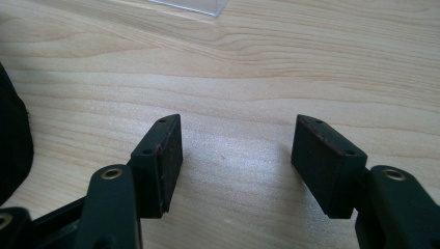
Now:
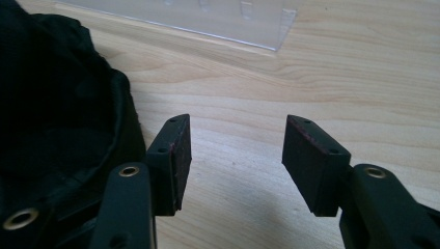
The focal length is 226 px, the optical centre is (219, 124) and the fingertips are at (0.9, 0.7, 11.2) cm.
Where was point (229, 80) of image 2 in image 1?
[156, 53]
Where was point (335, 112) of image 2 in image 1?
[283, 89]
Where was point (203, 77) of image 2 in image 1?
[123, 49]
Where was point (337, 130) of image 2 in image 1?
[284, 111]
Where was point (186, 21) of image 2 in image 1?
out of view
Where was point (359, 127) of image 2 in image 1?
[309, 106]
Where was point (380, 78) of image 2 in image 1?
[333, 48]
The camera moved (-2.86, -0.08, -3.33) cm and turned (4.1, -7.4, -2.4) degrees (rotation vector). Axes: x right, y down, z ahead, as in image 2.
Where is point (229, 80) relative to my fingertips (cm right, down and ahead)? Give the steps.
In image 1: (156, 53)
Lens distortion: small
With the camera's turn undone = (156, 53) rotated by (-4.1, 7.4, 2.4) degrees = (190, 70)
Parallax in x = 190 - 229 = -39 px
Pixels from centre = 190 - 219 = -29 px
Depth = (focal length * move right - pixels from centre * move ahead) / parallax = (226 * (-2.86) - (-29) * (-3.33)) / (-39) = (-646.36 - 96.57) / (-39) = -742.93 / (-39) = 19.0 cm
Right of the camera = (x - centre x) * depth / focal length = (229 - 219) * 19.0 / 226 = 0.8 cm
Down from the camera = (y - centre y) * depth / focal length = (80 - 124) * 19.0 / 226 = -3.7 cm
Offset = (right, down, depth) - fingertips = (0.8, -3.7, 19.0) - (0.9, 0.7, 11.2) = (-0.1, -4.4, 7.8) cm
Between the fingers? no
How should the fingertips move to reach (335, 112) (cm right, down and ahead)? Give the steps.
In image 1: (283, 89)
Lens distortion: small
With the camera's turn undone = (283, 89) rotated by (-4.1, 7.4, 2.4) degrees = (316, 108)
Parallax in x = 316 - 335 = -19 px
Pixels from centre = 316 - 219 = 97 px
Depth = (focal length * move right - pixels from centre * move ahead) / parallax = (226 * (-2.86) - 97 * (-3.33)) / (-19) = (-646.36 - (-323.01)) / (-19) = -323.35 / (-19) = 17.0 cm
Right of the camera = (x - centre x) * depth / focal length = (335 - 219) * 17.0 / 226 = 8.7 cm
Down from the camera = (y - centre y) * depth / focal length = (112 - 124) * 17.0 / 226 = -0.9 cm
Offset = (right, down, depth) - fingertips = (8.7, -0.9, 17.0) - (0.9, 0.7, 11.2) = (7.8, -1.6, 5.8) cm
Between the fingers? no
